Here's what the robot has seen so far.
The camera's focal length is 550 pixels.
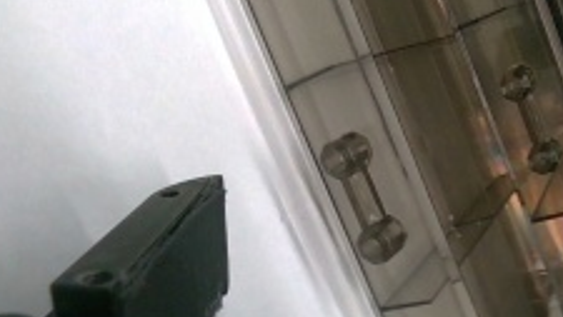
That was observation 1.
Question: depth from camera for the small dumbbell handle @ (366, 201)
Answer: 0.144 m

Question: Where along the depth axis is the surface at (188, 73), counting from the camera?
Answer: 0.137 m

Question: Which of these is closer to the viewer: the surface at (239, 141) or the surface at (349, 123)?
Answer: the surface at (239, 141)

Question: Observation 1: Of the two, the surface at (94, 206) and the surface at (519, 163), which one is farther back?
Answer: the surface at (519, 163)

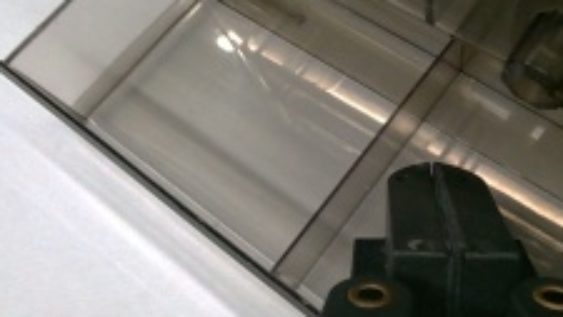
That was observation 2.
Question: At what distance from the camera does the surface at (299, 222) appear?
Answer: 0.127 m

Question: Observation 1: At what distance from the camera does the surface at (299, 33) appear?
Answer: 0.174 m

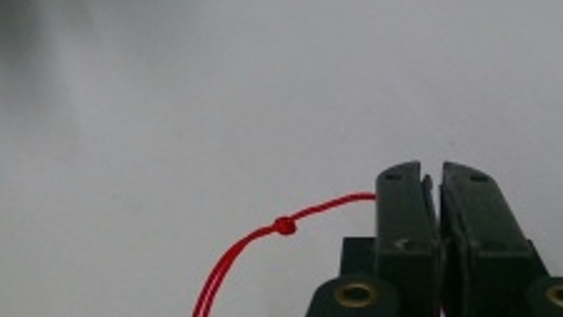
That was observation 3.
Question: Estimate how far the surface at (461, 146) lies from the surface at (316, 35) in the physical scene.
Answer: 0.086 m

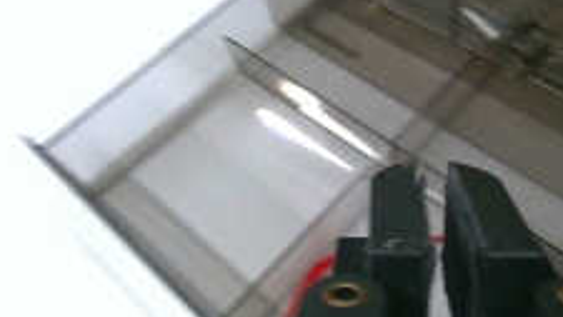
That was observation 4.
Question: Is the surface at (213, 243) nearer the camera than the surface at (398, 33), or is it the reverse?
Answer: the surface at (213, 243)

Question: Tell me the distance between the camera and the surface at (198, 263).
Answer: 0.163 m

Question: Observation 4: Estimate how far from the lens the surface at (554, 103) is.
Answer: 0.164 m

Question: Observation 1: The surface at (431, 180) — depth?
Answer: 0.194 m

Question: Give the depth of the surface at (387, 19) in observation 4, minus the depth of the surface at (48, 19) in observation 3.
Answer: -0.085 m

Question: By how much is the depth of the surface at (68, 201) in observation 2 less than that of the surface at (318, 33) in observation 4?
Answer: 0.060 m

